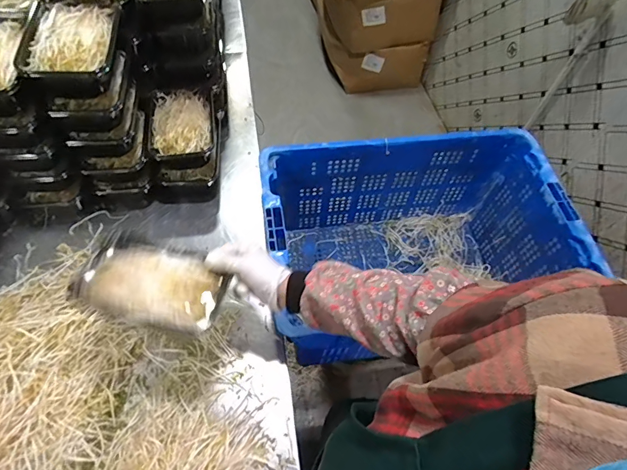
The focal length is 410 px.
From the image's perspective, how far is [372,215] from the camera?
108.3cm

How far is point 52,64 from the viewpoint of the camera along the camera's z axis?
0.580 metres

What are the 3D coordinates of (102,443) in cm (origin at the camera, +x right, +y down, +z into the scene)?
(-31.4, 31.1, 60.2)

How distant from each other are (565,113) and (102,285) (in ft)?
4.932

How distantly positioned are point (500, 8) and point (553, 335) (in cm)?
175.3

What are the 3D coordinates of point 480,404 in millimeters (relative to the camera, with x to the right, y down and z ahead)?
(106, 108, 257)

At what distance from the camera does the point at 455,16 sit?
187.1cm

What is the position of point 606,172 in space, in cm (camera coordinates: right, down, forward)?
(90.2, -19.3, 125.4)

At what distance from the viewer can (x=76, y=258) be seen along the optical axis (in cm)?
75.7

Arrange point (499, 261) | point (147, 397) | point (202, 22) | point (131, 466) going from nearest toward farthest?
point (131, 466) < point (147, 397) < point (202, 22) < point (499, 261)

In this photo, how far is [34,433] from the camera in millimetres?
586

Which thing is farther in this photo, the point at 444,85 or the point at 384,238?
the point at 444,85

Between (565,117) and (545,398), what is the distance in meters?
1.469

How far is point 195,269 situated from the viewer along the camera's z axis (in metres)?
0.553

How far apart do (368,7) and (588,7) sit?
93.4 cm

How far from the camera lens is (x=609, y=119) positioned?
1.224 m

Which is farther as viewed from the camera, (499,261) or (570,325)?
(499,261)

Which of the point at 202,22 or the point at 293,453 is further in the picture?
the point at 202,22

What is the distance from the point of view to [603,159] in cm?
125.7

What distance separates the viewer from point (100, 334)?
672mm

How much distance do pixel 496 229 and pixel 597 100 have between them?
64.0cm

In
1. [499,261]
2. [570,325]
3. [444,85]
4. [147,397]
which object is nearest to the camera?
[570,325]

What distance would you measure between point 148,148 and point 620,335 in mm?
749
